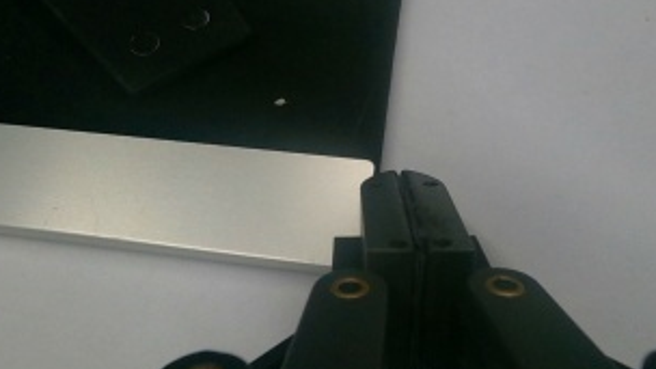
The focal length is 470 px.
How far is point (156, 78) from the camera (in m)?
0.123
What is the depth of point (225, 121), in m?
0.115
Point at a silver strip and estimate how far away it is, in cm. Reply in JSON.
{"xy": [117, 195], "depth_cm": 10.1}
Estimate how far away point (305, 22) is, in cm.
14.8
